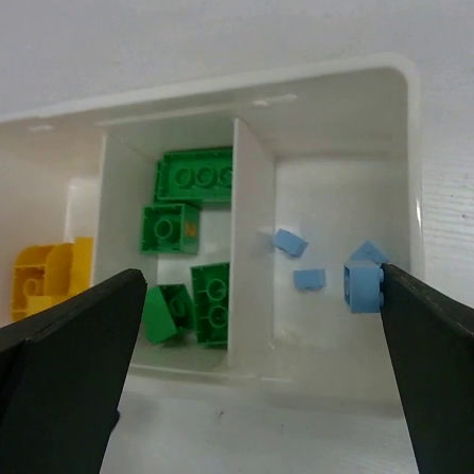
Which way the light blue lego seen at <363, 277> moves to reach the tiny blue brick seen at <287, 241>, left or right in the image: left.
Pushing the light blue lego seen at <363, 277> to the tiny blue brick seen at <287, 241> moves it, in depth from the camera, farther
